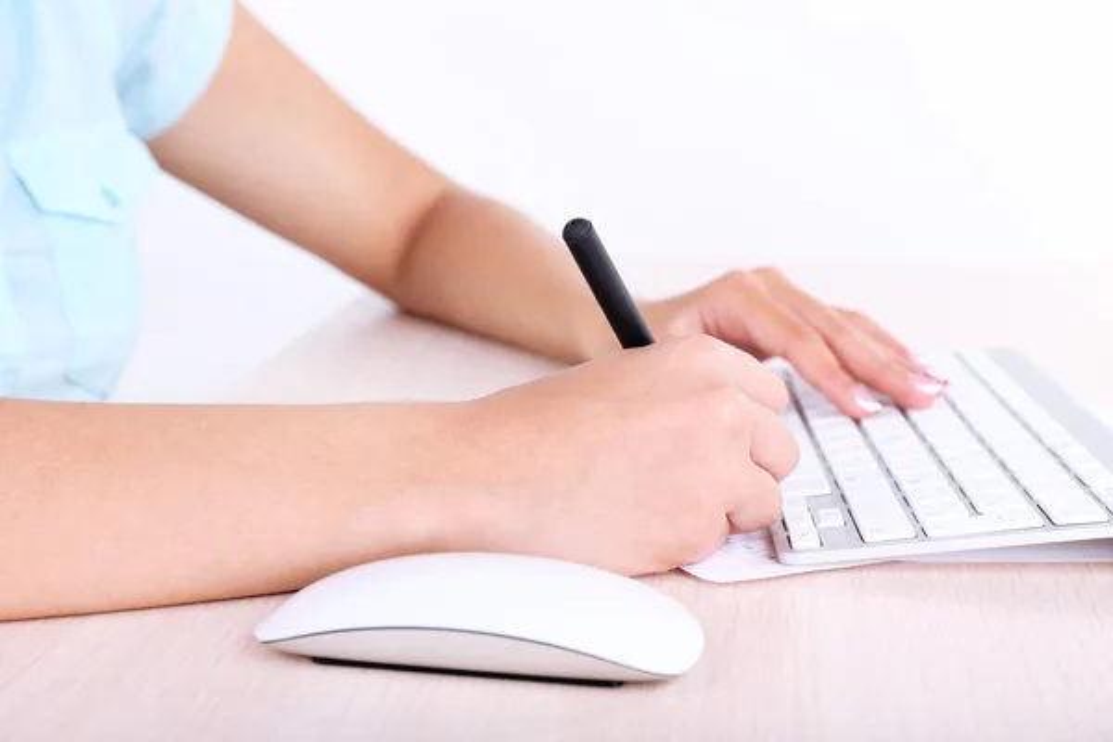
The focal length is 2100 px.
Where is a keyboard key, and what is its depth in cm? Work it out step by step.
Pixel: (984, 525)
Edges: (924, 531), (1041, 520)
Span in pixels = √((1041 - 924)² + (531 - 520)²) = 118 px
True span ≈ 3.2 cm
Distance from the camera = focal length · true span / span in pixels = 2100 · 3.2 / 118 = 56.9 cm
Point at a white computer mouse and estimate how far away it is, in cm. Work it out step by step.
Pixel: (490, 620)
Edges: (260, 624), (702, 631)
Span in pixels = √((702 - 260)² + (631 - 624)²) = 442 px
True span ≈ 10.6 cm
Distance from the camera = focal length · true span / span in pixels = 2100 · 10.6 / 442 = 50.4 cm
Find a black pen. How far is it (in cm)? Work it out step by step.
Pixel: (607, 284)
Edges: (570, 221), (640, 345)
Span in pixels = √((640 - 570)² + (345 - 221)²) = 142 px
True span ≈ 4.3 cm
Distance from the camera = focal length · true span / span in pixels = 2100 · 4.3 / 142 = 63.6 cm
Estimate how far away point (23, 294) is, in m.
0.742
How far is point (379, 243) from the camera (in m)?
0.867
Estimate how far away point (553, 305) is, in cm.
79.2
